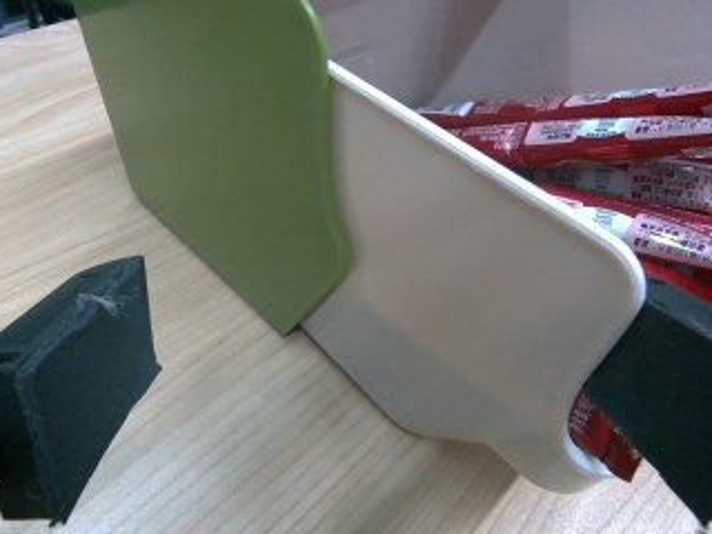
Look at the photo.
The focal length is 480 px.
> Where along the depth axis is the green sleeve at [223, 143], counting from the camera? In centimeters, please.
Looks like 14 centimeters.
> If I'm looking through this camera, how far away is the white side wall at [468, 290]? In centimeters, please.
Roughly 10 centimeters.
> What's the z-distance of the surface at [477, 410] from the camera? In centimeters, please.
Maybe 12 centimeters.
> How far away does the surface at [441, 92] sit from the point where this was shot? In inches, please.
Roughly 9 inches from the viewpoint.
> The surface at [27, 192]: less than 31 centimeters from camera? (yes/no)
yes
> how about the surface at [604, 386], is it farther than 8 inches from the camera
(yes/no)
no
